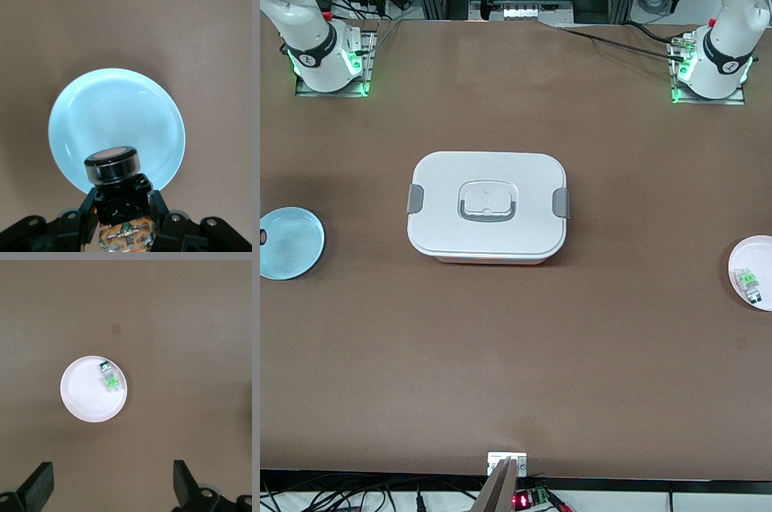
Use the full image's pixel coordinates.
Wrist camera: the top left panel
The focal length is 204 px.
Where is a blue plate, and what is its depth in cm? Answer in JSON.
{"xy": [116, 115], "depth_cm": 27.1}
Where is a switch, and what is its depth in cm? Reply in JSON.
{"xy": [119, 188], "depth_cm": 13.2}
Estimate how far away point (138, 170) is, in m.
0.144
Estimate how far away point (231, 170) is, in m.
0.278
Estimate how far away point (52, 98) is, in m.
0.282
